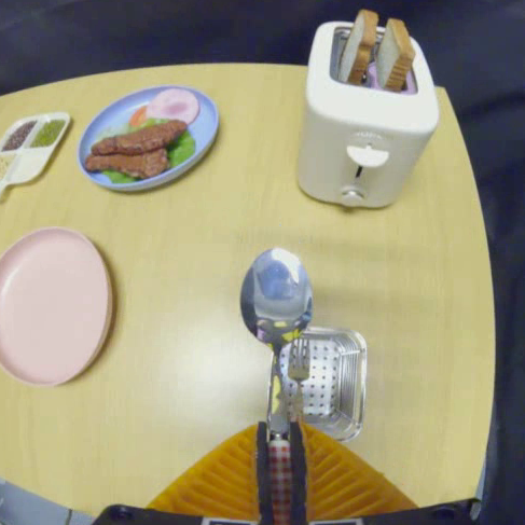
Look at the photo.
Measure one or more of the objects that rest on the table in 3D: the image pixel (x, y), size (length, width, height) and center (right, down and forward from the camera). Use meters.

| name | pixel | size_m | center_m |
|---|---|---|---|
| white toaster | [360, 146] | [0.202, 0.117, 0.179] | [0.102, -0.183, 0.356] |

